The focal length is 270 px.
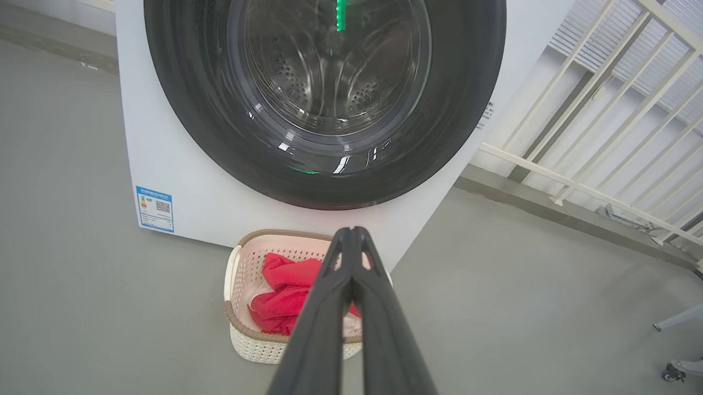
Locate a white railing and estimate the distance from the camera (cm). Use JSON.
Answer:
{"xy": [604, 109], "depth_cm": 126.0}

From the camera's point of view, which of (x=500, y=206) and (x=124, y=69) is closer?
(x=124, y=69)

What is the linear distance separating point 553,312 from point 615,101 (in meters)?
1.097

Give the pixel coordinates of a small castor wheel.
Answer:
(671,372)

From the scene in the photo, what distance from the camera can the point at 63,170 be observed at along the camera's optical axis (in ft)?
2.032

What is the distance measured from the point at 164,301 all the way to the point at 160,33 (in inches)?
17.38

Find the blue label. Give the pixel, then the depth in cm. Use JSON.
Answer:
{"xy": [154, 208], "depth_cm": 52.7}

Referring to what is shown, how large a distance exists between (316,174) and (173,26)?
280mm

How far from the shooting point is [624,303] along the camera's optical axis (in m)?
1.046

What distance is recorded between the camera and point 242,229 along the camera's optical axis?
563 millimetres

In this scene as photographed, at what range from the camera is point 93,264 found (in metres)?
0.482

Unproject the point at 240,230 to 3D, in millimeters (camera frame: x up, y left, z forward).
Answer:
(-84, 234, 565)

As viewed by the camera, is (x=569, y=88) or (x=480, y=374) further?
(x=569, y=88)

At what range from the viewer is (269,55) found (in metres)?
0.413

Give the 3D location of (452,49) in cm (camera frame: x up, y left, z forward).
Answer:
(19.6, -13.9, 36.2)

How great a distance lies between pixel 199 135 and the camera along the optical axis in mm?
409

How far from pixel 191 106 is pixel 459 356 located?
2.383 ft

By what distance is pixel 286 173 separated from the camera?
46.0 cm

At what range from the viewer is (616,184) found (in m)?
1.523

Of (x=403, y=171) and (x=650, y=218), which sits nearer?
(x=403, y=171)
